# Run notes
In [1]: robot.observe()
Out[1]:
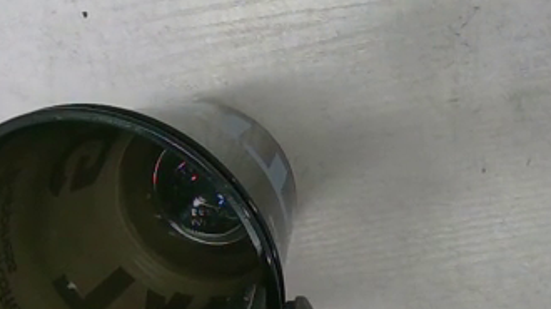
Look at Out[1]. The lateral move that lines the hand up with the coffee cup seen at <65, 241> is seven centimetres left.
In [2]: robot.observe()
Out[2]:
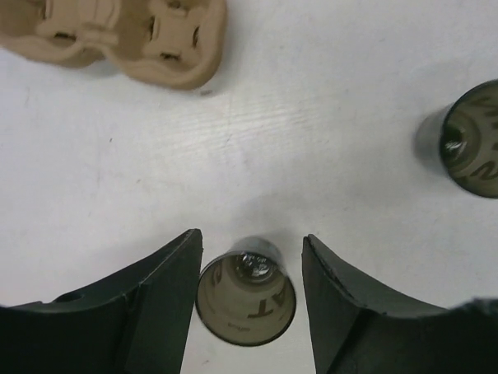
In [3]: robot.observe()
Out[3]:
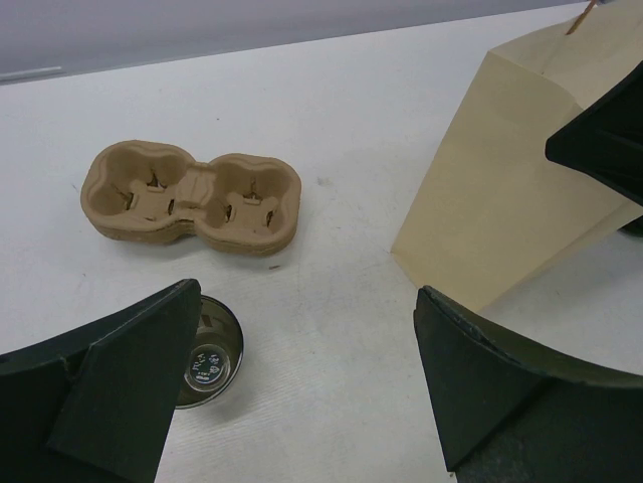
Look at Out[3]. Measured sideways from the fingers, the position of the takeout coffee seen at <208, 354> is eleven centimetres left.
